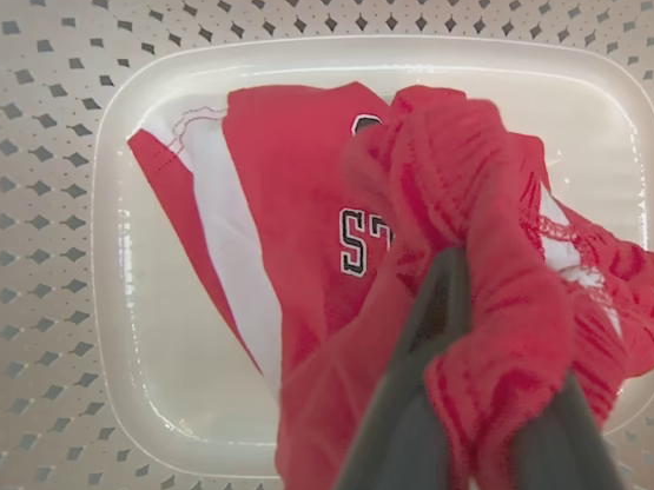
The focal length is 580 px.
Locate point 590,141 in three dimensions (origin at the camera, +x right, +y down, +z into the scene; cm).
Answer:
(9.9, -3.8, 20.3)

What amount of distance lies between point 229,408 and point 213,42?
13.4cm

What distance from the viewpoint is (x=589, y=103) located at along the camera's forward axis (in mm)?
202

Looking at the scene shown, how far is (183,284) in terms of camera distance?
241 mm

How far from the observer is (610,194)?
0.667 ft

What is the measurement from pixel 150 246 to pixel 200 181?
1.50 inches

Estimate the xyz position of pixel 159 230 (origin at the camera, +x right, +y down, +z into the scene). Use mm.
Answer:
(-60, -6, 241)

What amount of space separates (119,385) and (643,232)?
203 millimetres

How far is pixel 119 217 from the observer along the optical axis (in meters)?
0.243

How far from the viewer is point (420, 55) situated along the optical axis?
0.216 m

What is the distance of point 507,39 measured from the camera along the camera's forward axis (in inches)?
7.88

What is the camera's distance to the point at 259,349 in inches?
8.71

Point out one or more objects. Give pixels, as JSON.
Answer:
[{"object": "red jersey garment", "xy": [290, 205]}]

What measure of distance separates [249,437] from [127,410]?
44 millimetres

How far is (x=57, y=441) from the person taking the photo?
22.5 centimetres
